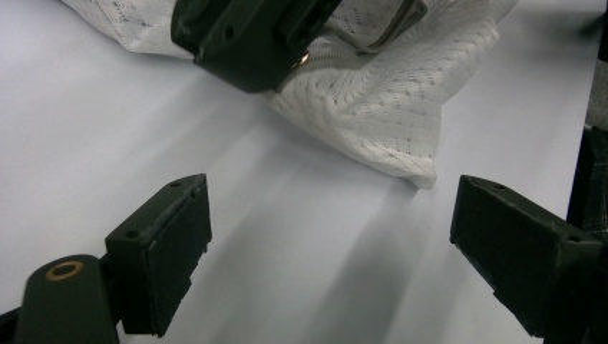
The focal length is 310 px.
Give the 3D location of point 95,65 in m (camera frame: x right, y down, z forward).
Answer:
(-0.102, -0.052, 0.150)

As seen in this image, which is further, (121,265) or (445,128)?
(445,128)

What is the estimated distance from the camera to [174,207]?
7.3cm

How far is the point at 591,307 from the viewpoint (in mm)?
56

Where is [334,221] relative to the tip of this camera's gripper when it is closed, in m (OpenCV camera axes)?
(0.003, 0.013, 0.014)

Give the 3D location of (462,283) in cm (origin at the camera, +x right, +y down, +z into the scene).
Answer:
(6.3, 4.4, 12.2)

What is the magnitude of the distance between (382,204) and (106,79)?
141mm

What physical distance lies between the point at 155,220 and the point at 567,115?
8.60 inches

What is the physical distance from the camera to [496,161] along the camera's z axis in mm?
155

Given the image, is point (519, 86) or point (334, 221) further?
point (519, 86)

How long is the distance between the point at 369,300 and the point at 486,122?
0.117m

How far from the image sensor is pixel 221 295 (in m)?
0.109

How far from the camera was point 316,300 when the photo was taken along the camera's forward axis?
112 mm

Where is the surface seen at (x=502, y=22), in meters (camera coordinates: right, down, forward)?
(0.137, -0.104, 0.213)

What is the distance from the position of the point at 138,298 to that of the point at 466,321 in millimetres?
112

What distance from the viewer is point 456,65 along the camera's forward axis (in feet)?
0.358

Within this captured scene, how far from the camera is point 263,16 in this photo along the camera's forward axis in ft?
0.249

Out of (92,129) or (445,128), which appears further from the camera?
(445,128)

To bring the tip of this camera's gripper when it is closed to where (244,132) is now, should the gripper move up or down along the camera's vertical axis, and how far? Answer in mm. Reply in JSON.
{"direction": "up", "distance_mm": 26}

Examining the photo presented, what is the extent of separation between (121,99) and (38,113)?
0.109 feet

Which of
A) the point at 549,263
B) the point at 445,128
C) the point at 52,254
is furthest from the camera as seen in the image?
the point at 445,128

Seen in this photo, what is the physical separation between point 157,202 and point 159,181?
0.056 meters

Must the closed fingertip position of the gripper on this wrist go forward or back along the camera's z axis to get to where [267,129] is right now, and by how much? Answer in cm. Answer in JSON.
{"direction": "forward", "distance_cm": 3.1}

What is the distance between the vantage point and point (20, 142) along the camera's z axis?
0.414 feet

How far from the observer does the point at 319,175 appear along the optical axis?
0.137m

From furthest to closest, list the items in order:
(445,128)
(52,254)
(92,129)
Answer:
(445,128), (92,129), (52,254)

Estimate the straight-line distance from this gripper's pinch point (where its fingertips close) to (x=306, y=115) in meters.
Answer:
0.032
